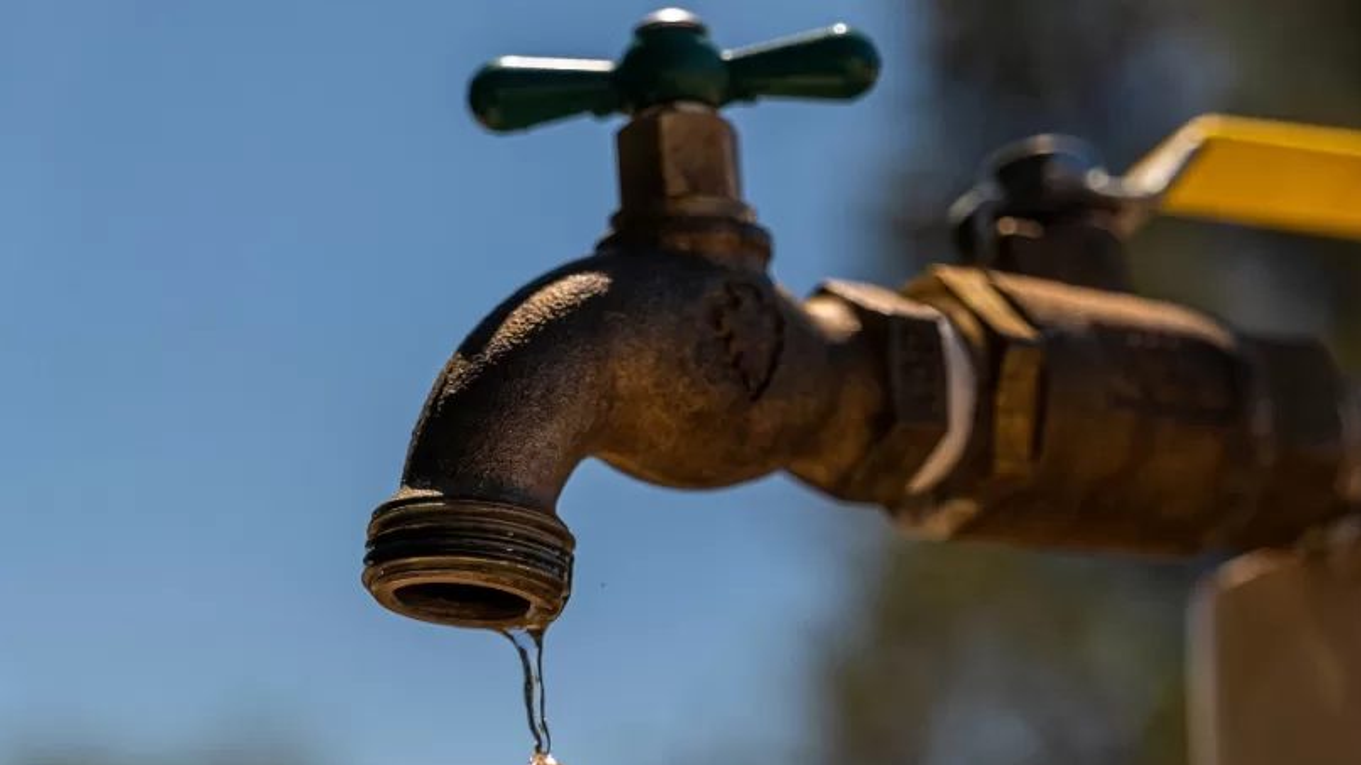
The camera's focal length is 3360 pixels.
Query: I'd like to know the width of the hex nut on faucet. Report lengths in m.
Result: To grasp the hex nut on faucet, the gripper must open about 0.018 metres.
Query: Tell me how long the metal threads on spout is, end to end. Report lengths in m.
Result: Judging from the image, the metal threads on spout is about 0.025 metres long.
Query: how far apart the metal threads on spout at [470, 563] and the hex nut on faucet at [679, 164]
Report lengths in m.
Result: Measured in 3D, the distance from the metal threads on spout at [470, 563] to the hex nut on faucet at [679, 164] is 0.091 metres.
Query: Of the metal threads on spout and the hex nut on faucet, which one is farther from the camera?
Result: From the camera's viewpoint, the farther of the hex nut on faucet and the metal threads on spout is the hex nut on faucet.
